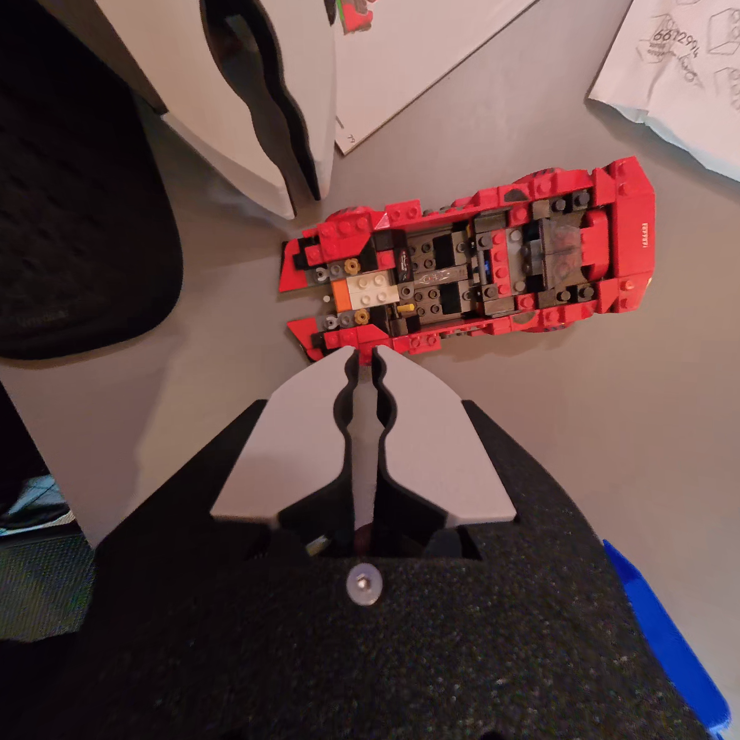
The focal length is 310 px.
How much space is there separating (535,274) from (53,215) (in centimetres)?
22.2

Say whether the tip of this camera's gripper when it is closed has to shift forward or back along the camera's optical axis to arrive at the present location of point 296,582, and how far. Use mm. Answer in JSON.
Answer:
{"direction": "back", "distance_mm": 94}

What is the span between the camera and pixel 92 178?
0.452 feet

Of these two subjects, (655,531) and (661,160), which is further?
(655,531)

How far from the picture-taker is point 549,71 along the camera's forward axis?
0.15 m

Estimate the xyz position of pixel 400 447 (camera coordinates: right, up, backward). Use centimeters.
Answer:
(0.8, -2.0, -7.9)

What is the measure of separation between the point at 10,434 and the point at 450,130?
0.31 m

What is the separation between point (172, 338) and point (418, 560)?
173 millimetres

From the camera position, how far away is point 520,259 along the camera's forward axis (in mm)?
152

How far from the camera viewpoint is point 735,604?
220mm

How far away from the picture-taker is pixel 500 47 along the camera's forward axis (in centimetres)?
14.6

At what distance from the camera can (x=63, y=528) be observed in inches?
9.41

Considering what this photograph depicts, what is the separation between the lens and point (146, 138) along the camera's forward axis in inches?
5.84

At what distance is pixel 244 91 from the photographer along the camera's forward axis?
0.15 m

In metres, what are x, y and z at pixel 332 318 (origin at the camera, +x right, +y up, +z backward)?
(-0.019, 0.026, -0.158)

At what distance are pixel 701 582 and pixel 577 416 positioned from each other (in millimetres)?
162

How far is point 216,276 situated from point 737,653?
1.454 feet

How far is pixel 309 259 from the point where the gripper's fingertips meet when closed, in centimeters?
5.0

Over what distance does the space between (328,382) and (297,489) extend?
1.57 inches

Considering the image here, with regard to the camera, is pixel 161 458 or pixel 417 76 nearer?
pixel 417 76

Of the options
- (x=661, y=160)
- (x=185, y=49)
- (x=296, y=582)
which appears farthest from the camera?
(x=661, y=160)

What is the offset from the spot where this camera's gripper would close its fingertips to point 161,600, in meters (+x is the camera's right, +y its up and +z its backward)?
(-0.033, -0.048, 0.093)

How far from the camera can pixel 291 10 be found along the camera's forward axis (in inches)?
3.91

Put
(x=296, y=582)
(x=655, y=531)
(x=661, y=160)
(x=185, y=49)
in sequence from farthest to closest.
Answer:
1. (x=655, y=531)
2. (x=661, y=160)
3. (x=185, y=49)
4. (x=296, y=582)

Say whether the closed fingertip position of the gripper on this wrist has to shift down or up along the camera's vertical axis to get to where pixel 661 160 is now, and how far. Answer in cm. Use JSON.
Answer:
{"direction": "up", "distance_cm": 9.8}

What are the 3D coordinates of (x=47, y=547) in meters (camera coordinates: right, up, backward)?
(-0.242, -0.133, -0.233)

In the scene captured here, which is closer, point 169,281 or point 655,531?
point 169,281
